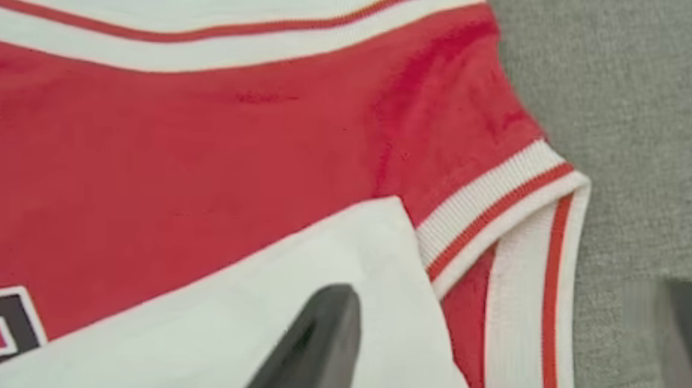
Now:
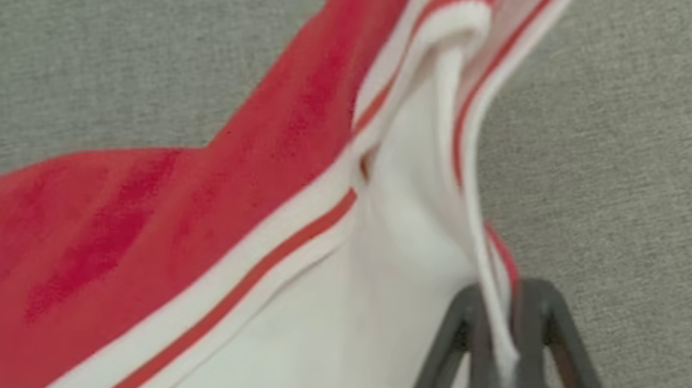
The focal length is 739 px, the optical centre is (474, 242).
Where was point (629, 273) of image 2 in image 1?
out of view
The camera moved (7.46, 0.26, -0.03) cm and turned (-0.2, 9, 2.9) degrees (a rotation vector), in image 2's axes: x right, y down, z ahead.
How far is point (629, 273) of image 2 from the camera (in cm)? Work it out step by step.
In image 1: out of view, so can't triangulate
Depth by eye ≈ 20.9 cm
